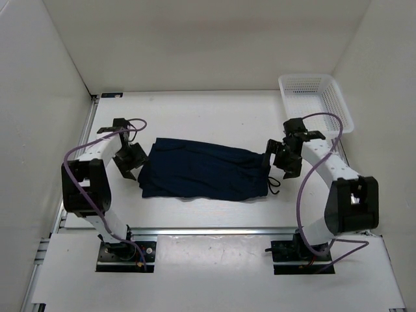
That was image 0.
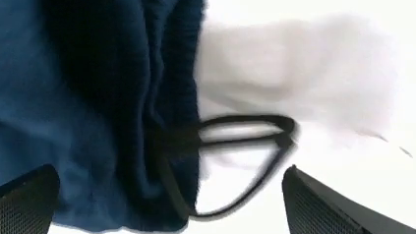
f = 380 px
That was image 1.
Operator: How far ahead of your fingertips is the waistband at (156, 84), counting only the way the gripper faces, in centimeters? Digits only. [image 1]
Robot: 4.3
